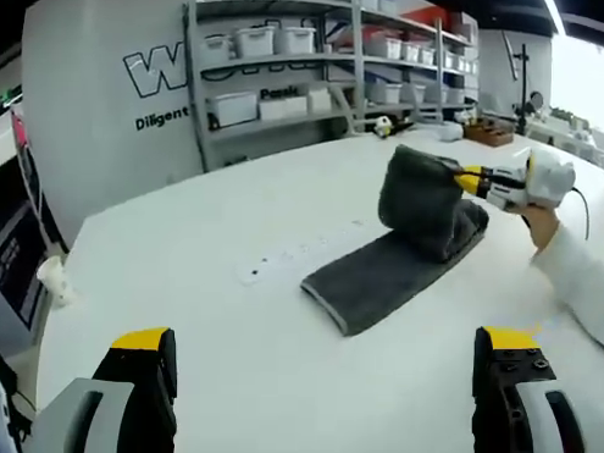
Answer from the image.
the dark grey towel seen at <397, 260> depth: 38 cm.
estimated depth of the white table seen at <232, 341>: 30 cm.
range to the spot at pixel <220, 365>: 27 cm.
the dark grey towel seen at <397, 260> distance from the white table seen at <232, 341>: 27 cm.
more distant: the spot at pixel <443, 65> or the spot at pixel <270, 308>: The spot at pixel <443, 65>.
